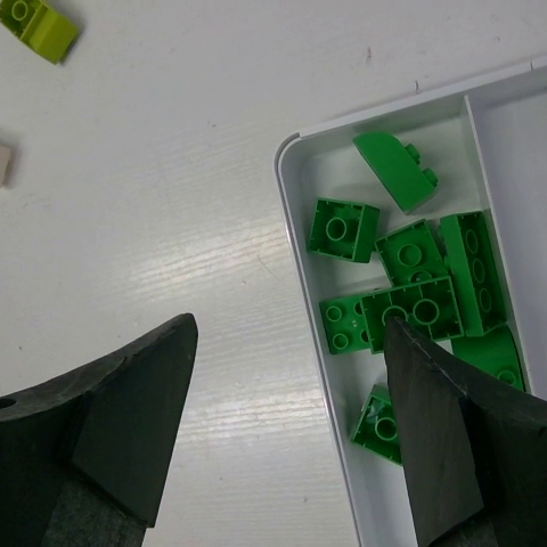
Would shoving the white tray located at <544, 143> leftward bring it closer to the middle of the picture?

Yes.

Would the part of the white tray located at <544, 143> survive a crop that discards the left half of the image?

Yes.

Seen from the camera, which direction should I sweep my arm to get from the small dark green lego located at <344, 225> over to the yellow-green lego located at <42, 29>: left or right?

Left.

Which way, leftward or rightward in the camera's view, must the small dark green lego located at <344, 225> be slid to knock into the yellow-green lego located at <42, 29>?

Leftward.

